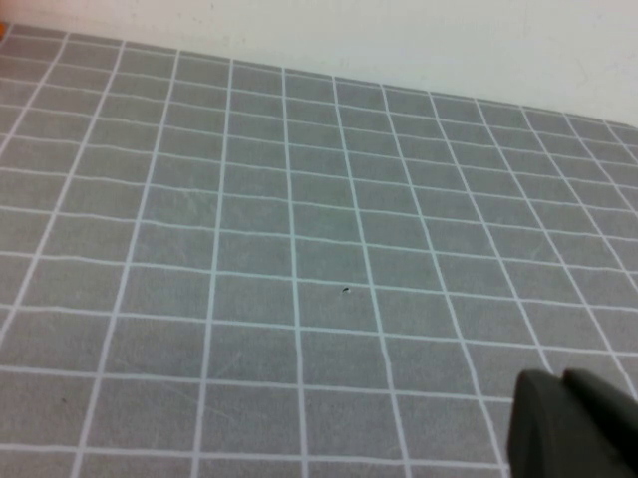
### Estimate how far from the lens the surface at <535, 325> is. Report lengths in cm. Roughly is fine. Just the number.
41

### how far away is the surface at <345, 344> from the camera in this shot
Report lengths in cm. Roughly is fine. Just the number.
36

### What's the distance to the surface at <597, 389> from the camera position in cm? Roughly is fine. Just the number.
10

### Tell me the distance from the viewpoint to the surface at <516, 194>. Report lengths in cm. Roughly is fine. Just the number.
54

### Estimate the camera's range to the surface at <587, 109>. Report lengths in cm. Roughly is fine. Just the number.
70

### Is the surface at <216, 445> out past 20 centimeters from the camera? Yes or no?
Yes

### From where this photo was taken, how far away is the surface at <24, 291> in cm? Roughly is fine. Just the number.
35

